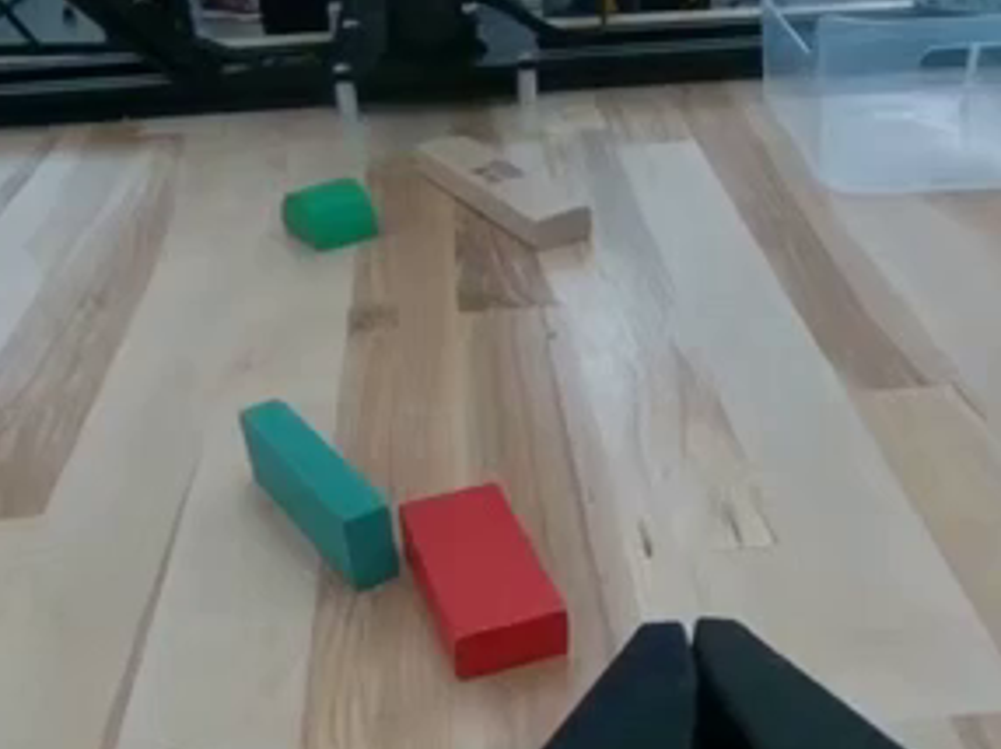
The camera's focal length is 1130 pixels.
how wide would u say the red block @ 491,596 is
[m] Answer in JSON.
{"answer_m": 0.03}
Can you tell how far the red block @ 491,596 is from the camera? [m] Answer in JSON.
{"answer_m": 0.29}
How far does the green block @ 323,491 lie from the point of view of this shot? [m] Answer in JSON.
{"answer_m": 0.32}
